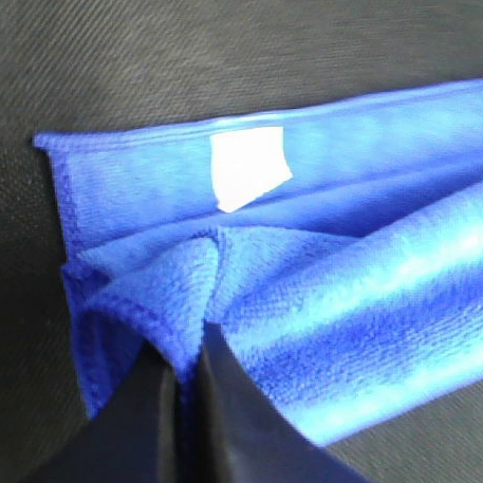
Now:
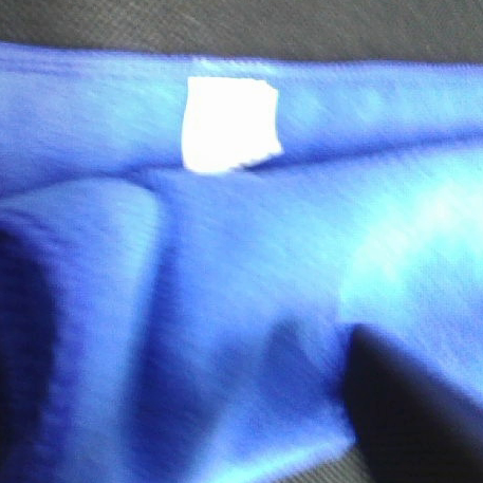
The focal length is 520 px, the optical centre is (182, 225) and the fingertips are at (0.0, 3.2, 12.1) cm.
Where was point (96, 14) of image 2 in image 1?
[138, 101]
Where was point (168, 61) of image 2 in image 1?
[195, 126]
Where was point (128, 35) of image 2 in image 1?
[163, 111]
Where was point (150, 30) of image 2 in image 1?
[179, 104]
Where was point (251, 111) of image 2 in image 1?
[266, 150]
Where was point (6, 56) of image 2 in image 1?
[81, 143]
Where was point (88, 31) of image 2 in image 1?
[133, 114]
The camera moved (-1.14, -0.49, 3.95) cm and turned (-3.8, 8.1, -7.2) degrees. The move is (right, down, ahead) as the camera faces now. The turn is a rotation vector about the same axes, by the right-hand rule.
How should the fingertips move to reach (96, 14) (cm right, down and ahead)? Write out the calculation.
Match in image 1: (138, 101)
Lens distortion: small
Corrected for the turn = (138, 101) rotated by (3.8, -8.1, 7.2) degrees = (80, 52)
Parallax in y = 52 - 14 = 38 px
Pixels from centre = 52 - 225 = -173 px
Depth = (focal length * move down - pixels from centre * move ahead) / parallax = (520 * (-0.49) - (-173) * 3.95) / 38 = (-254.8 - (-683.35)) / 38 = 428.55 / 38 = 11.3 cm
Right of the camera = (x - centre x) * depth / focal length = (96 - 182) * 11.3 / 520 = -1.9 cm
Down from the camera = (y - centre y) * depth / focal length = (14 - 225) * 11.3 / 520 = -4.6 cm
From the fingertips = (right, down, depth) - fingertips = (-1.9, -4.6, 11.3) - (0.0, 3.2, 12.1) = (-1.9, -7.8, -0.8) cm
Between the fingers? no
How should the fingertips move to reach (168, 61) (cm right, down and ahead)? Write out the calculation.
Match in image 1: (195, 126)
Lens distortion: small
Corrected for the turn = (195, 126) rotated by (3.8, -8.1, 7.2) degrees = (136, 87)
Parallax in x = 136 - 168 = -32 px
Pixels from centre = 136 - 182 = -46 px
Depth = (focal length * move right - pixels from centre * move ahead) / parallax = (520 * (-1.14) - (-46) * 3.95) / (-32) = (-592.8 - (-181.7)) / (-32) = -411.1 / (-32) = 12.8 cm
Right of the camera = (x - centre x) * depth / focal length = (168 - 182) * 12.8 / 520 = -0.3 cm
Down from the camera = (y - centre y) * depth / focal length = (61 - 225) * 12.8 / 520 = -4.0 cm
From the fingertips = (right, down, depth) - fingertips = (-0.3, -4.0, 12.8) - (0.0, 3.2, 12.1) = (-0.3, -7.2, 0.7) cm
Between the fingers? no
